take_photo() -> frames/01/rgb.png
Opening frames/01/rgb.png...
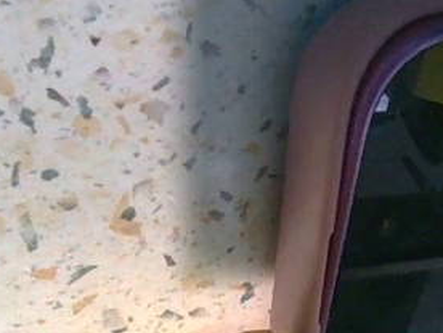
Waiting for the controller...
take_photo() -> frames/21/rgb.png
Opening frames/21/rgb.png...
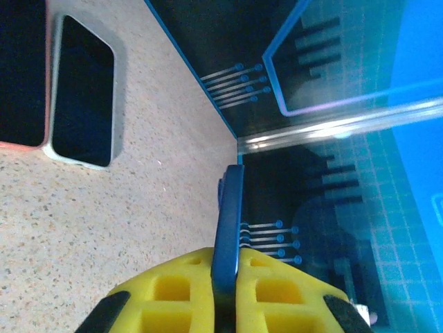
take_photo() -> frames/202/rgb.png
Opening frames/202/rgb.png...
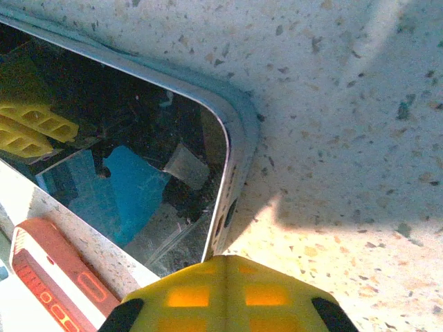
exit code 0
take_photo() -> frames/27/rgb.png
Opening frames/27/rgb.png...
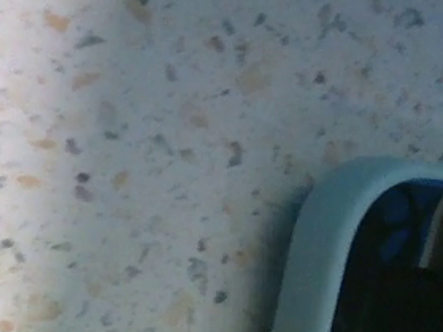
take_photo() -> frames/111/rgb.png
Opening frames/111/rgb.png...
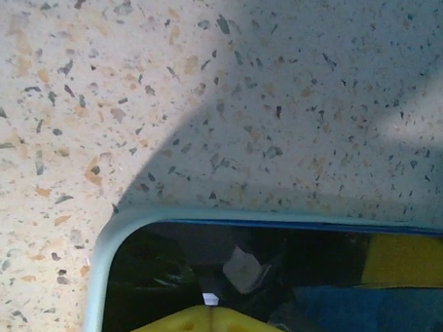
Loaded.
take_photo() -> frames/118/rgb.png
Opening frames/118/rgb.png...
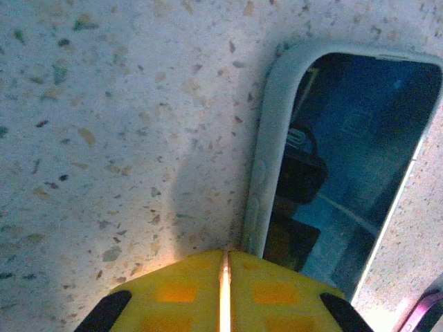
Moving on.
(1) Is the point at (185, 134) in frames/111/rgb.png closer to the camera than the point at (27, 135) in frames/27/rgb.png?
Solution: No
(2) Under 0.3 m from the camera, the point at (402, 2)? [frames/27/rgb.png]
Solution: Yes
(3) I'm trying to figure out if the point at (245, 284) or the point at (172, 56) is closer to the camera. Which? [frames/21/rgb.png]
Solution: The point at (245, 284)
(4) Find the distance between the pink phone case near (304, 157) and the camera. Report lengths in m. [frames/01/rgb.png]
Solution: 0.082 m
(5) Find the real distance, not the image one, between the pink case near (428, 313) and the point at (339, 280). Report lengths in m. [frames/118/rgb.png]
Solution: 0.213 m
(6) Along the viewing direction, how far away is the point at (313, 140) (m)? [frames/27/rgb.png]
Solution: 0.101 m
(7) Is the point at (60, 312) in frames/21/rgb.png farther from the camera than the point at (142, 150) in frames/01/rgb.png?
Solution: Yes
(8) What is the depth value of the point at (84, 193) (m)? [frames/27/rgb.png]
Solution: 0.080 m
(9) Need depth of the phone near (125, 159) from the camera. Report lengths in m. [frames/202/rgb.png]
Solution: 0.095 m
